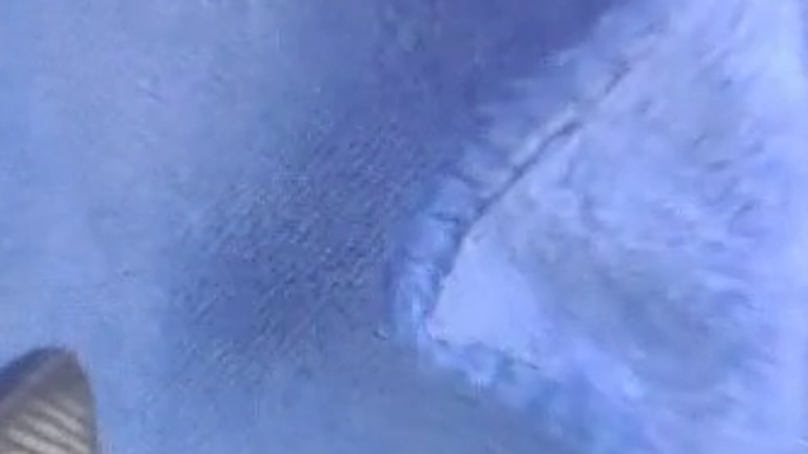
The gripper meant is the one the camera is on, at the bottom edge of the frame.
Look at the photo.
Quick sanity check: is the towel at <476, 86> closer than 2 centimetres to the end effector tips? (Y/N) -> N
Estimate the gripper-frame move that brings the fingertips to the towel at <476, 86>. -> 0.4 centimetres to the left, 2.9 centimetres up, 2.9 centimetres forward
